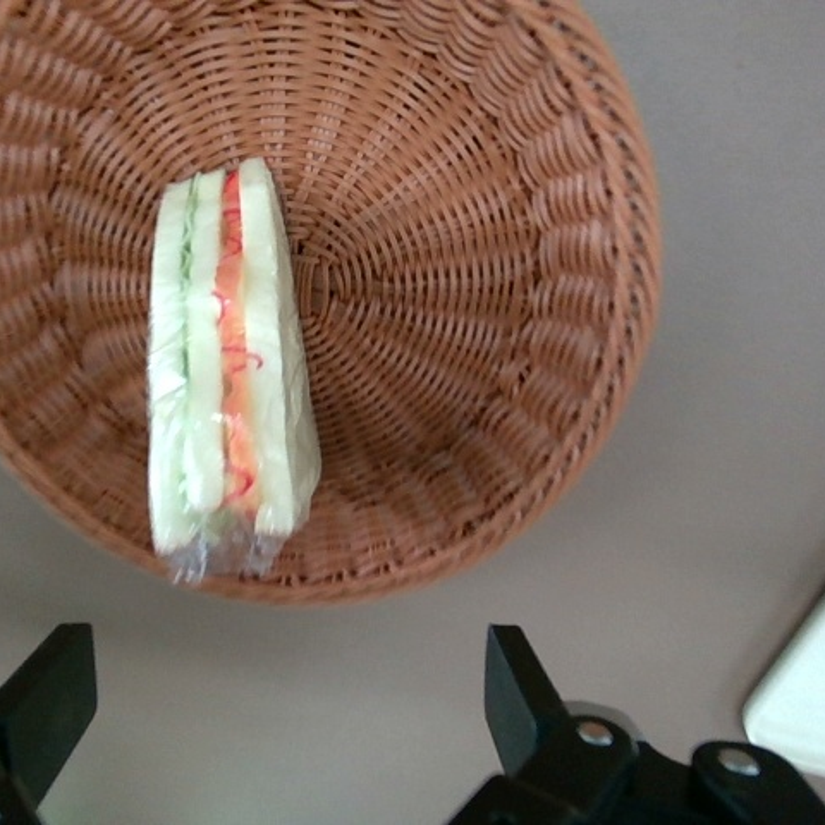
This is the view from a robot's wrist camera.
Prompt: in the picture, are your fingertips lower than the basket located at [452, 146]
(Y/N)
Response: Y.

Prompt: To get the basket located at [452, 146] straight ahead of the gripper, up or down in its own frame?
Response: Up.

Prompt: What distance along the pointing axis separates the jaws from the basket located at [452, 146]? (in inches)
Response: About 5.4 inches.

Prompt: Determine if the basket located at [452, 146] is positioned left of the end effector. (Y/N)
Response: N.

